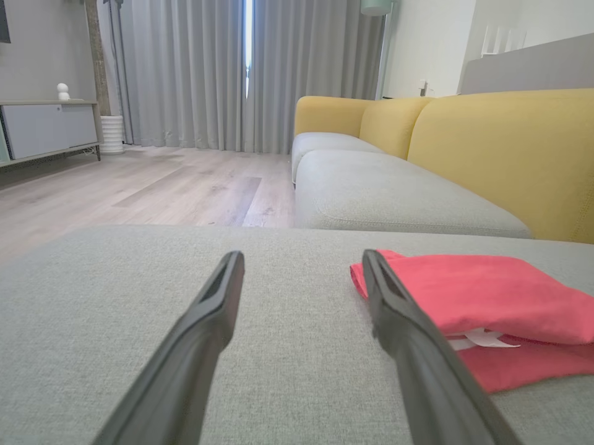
| farther object (the spot at x=369, y=165 | the spot at x=365, y=338) | The spot at x=369, y=165 |
| closer one (the spot at x=249, y=400, the garment at pixel x=499, y=302) | The spot at x=249, y=400 |
| depth of the spot at x=375, y=38 | 335.5 cm |
| Euclidean distance the spot at x=395, y=189 to the spot at x=375, y=38 | 323.8 cm |
| the spot at x=395, y=189 distance from lens | 83.2 cm |
